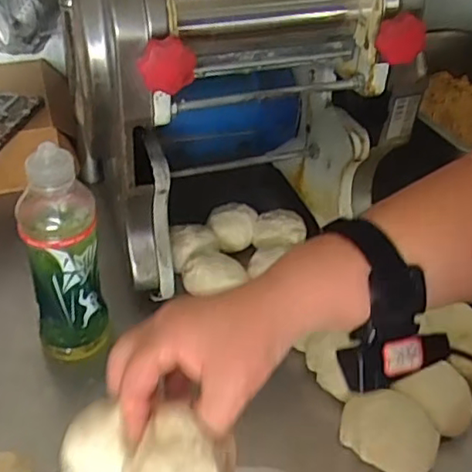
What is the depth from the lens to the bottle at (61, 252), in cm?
56.9
